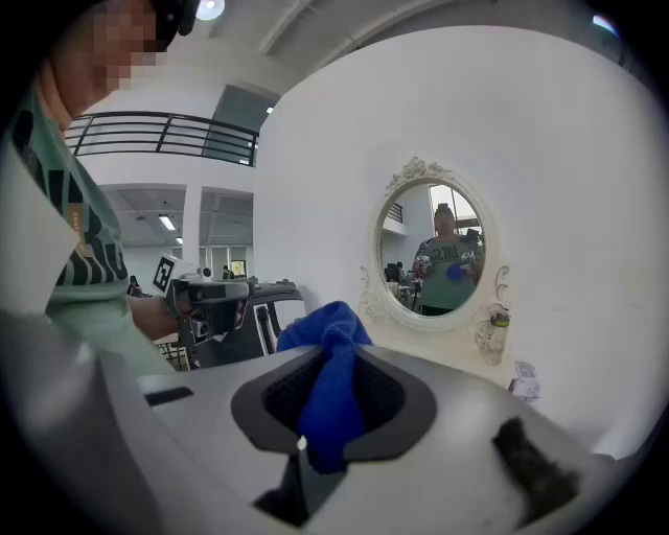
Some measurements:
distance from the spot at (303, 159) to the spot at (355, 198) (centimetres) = 75.1
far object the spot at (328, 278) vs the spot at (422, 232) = spot at (328, 278)
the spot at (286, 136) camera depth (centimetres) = 139.6
